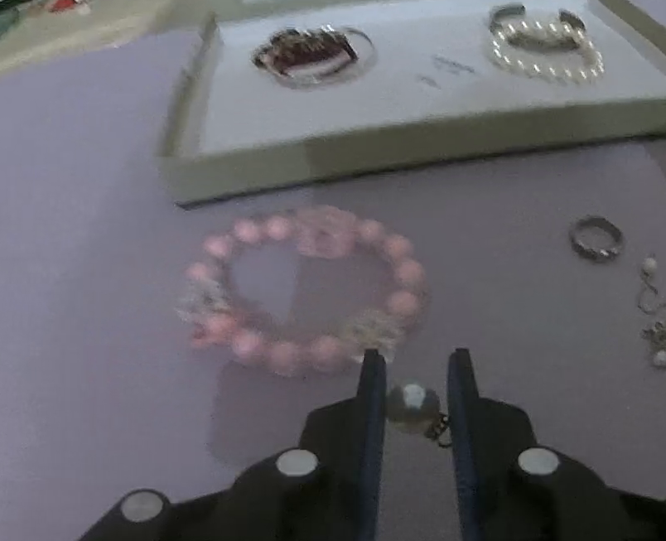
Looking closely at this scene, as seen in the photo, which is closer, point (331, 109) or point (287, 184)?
point (287, 184)

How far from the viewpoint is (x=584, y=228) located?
0.18 metres

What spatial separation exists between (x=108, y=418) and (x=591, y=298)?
176 mm

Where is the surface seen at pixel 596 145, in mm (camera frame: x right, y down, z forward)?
(126, -61, 218)

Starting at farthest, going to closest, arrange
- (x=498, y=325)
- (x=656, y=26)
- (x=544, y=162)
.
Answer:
(x=656, y=26)
(x=544, y=162)
(x=498, y=325)

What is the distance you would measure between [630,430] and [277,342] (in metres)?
0.12

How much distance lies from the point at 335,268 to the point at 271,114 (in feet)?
0.39

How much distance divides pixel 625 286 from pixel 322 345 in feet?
0.37

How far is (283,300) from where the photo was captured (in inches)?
7.24

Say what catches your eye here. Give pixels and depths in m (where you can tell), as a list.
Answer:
- silver ring [598, 240]
- open grey tray [419, 152]: 0.213 m
- pink bead bracelet [302, 301]
- dark red bracelet [306, 54]
- pearl bracelet [544, 54]

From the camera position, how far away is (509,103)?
0.811 feet

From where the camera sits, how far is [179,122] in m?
0.24

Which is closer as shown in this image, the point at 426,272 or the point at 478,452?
the point at 478,452

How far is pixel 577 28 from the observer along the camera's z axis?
0.979 feet

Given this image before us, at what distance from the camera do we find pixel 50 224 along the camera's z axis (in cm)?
23.6

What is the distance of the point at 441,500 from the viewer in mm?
130

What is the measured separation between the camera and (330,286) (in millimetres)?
185

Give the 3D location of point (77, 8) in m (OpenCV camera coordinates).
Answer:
(-0.355, -0.333, 0.550)
